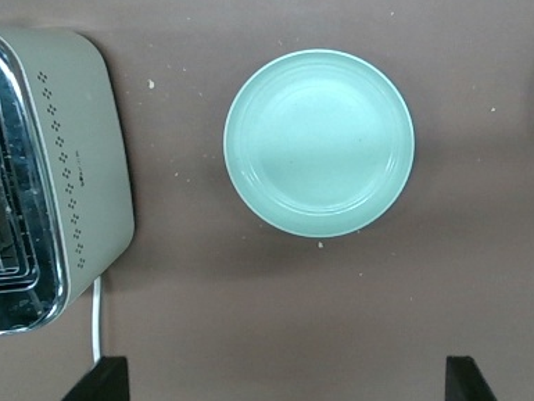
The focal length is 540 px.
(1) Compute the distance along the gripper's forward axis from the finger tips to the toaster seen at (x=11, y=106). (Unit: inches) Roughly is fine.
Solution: 10 in.
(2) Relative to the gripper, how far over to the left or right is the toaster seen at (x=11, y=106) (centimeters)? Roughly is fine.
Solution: 22 cm to the left.
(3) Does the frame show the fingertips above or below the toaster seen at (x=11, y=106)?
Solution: Below.
